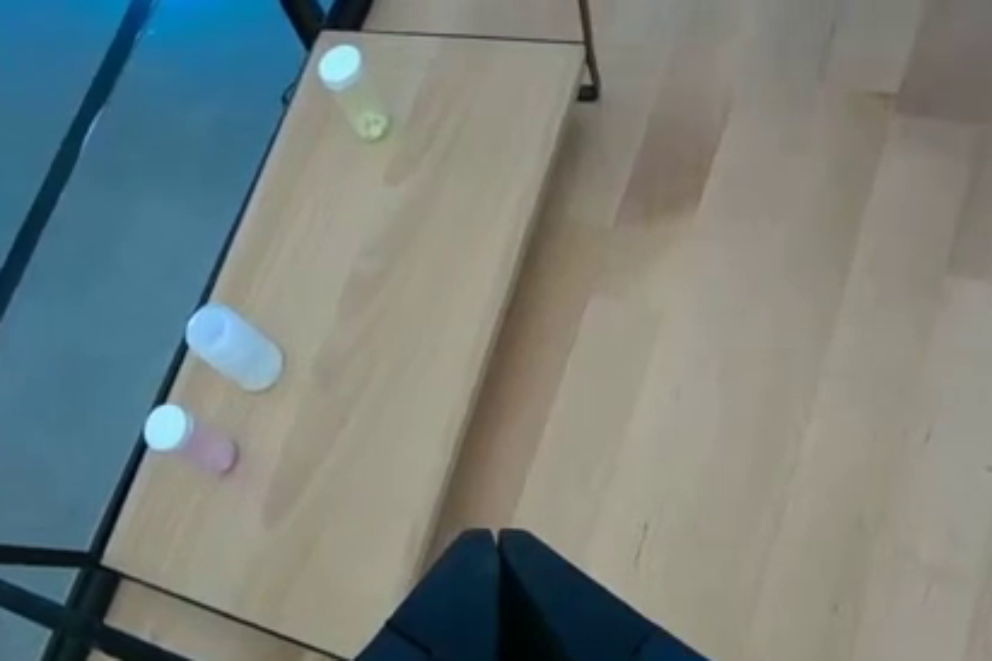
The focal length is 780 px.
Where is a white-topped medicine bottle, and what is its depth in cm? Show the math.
Location: (341, 68)
Edge pixels: (333, 50), (373, 140)
Size in pixels = √((373 - 333)² + (140 - 50)²) = 98 px
Real size ≈ 6.4 cm
Distance from the camera = focal length × real size / size in pixels = 780 × 6.4 / 98 = 50.9 cm
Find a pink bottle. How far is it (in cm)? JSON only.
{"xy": [184, 437], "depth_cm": 43.1}
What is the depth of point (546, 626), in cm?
7.7
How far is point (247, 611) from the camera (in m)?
0.453
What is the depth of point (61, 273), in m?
1.851
